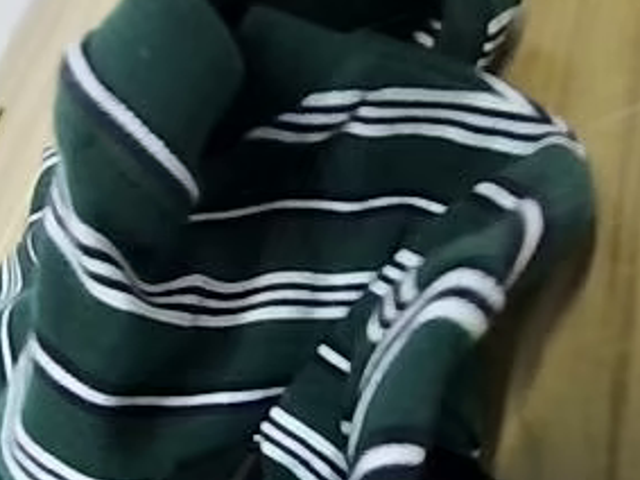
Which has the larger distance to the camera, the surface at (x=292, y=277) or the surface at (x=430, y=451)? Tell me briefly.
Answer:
That's the surface at (x=292, y=277).
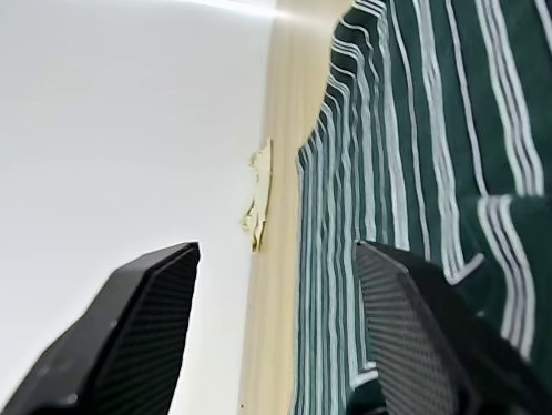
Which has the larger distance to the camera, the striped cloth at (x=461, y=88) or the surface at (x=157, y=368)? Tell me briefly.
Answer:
That's the striped cloth at (x=461, y=88).
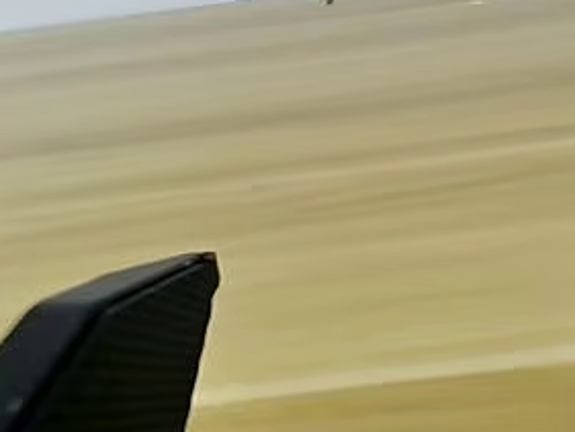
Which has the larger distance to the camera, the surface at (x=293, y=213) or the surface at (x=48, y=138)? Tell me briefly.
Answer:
That's the surface at (x=48, y=138).
